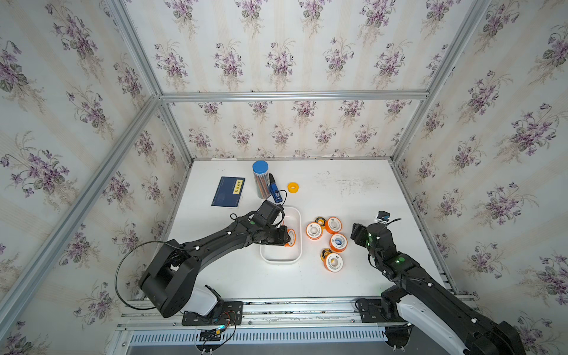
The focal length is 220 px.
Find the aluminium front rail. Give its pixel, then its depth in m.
(316, 314), 0.760 m
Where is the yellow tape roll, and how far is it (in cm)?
(293, 188), 110.3 cm
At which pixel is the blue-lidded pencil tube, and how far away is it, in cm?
(261, 168), 93.5 cm
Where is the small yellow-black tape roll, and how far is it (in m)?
(324, 253), 0.874 m
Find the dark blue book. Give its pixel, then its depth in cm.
(230, 189), 108.7 cm
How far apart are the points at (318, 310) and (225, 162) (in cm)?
87.9
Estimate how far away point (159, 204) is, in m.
0.99
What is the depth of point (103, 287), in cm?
68.5
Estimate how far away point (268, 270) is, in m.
0.85
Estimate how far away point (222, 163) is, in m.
1.26
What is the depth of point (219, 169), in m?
1.20
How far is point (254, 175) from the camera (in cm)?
94.3
